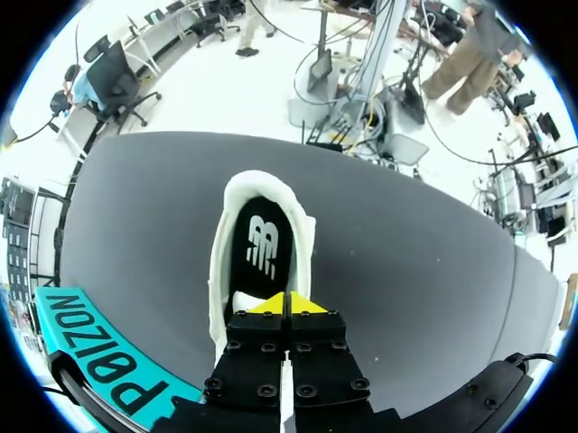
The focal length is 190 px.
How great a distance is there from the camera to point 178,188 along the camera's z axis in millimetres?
251

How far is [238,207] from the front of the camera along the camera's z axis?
14.1 centimetres

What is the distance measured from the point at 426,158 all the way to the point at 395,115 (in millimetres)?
541

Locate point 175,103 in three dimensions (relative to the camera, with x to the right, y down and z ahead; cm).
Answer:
(-104.7, -109.1, 127.3)

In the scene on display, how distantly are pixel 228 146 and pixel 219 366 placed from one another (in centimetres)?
27.6

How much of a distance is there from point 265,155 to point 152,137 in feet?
0.843

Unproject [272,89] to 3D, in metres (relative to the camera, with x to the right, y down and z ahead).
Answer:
(-0.133, -1.027, 1.224)

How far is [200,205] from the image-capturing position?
24.3 centimetres

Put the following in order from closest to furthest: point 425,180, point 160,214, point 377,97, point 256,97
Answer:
point 160,214 < point 377,97 < point 425,180 < point 256,97

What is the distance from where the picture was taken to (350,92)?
0.756 metres

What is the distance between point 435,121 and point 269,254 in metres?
1.886

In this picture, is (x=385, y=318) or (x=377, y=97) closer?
(x=385, y=318)

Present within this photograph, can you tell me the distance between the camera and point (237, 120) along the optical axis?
116.6 centimetres

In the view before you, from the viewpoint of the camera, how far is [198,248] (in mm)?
230

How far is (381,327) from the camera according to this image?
0.197 meters

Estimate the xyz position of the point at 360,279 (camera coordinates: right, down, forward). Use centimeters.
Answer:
(8.6, 7.0, 21.3)

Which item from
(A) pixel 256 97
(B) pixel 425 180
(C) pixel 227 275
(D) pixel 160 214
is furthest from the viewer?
(A) pixel 256 97

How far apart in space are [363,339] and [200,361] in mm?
226

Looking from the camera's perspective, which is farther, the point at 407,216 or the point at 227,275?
the point at 407,216

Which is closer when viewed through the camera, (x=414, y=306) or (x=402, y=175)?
(x=414, y=306)

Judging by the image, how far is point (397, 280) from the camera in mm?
209

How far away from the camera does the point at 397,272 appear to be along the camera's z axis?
0.693 feet

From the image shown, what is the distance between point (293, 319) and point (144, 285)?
0.887 feet
